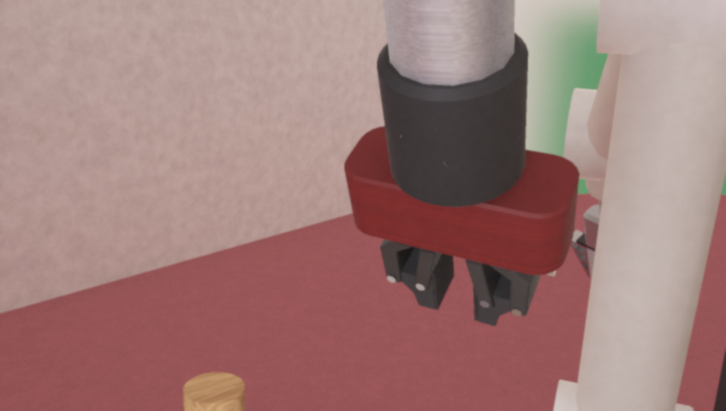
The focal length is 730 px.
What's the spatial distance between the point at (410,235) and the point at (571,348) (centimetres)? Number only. 301
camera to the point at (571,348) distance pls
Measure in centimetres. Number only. 313
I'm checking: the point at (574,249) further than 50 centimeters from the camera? yes
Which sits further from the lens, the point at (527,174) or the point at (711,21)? point at (711,21)
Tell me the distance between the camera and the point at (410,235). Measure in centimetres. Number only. 32
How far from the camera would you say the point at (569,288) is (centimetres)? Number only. 379
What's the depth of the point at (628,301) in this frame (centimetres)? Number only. 55
